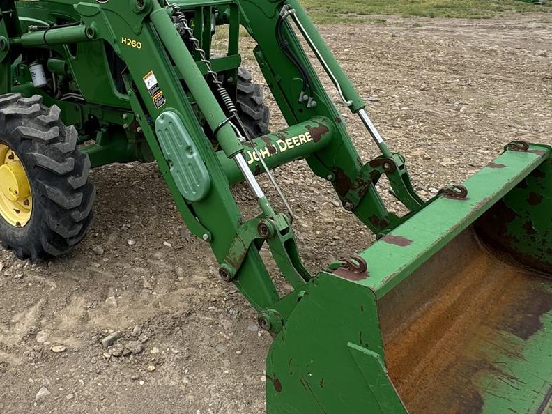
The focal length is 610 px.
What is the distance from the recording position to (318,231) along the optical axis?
4225 millimetres

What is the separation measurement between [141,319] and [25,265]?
0.86 metres

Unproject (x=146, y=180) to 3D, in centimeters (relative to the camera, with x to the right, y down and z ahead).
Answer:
(-103, -21, 474)

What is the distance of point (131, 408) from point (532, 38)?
1299 centimetres

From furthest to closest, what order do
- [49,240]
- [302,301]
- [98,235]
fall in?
[98,235]
[49,240]
[302,301]

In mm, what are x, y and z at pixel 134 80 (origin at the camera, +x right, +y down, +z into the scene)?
(-690, -616, 2860)

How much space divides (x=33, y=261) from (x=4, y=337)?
0.63 metres

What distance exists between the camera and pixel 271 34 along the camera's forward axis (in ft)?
12.0

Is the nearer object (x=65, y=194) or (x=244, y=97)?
(x=65, y=194)

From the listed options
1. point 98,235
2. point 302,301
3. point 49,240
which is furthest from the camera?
point 98,235

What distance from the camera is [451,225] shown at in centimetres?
258

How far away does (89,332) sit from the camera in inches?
120

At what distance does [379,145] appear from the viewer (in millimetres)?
3437

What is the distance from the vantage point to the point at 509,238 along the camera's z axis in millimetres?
3562

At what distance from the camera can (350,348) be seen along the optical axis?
7.11ft

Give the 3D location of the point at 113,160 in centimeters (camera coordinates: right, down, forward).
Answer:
(-104, -29, 379)

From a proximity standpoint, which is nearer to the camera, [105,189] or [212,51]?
[212,51]

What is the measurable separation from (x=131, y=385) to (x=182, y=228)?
1459 mm

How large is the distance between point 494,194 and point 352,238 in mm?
1376

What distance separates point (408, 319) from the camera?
2.81 meters

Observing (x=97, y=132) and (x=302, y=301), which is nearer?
(x=302, y=301)

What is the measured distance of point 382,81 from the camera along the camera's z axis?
878 centimetres

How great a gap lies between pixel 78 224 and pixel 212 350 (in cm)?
96
